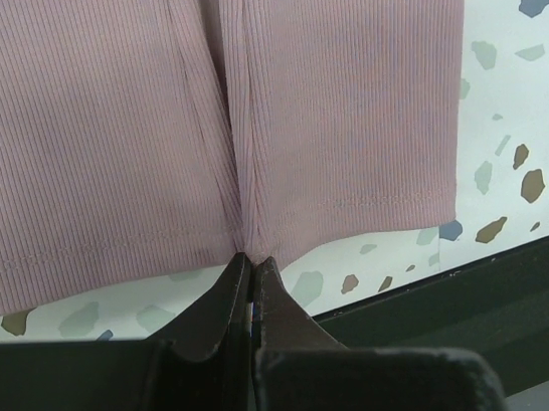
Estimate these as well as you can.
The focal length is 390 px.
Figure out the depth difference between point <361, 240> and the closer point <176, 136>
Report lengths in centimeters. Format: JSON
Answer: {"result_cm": 4.3}
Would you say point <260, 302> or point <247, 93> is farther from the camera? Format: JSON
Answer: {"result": "point <247, 93>"}
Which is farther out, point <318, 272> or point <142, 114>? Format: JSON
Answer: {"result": "point <318, 272>"}
